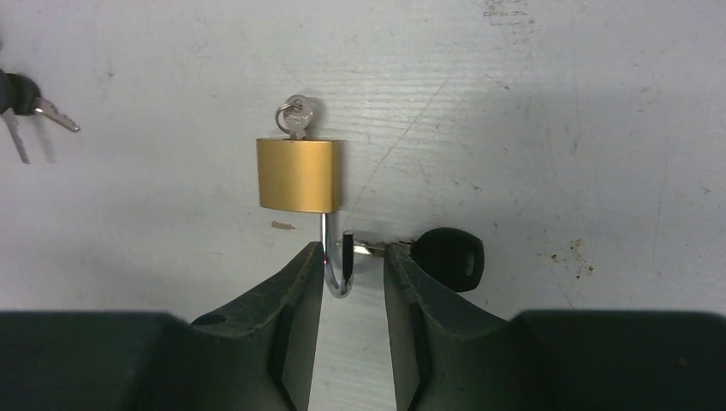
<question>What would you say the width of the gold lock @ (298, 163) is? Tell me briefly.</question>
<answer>My estimate is 3.7cm.</answer>
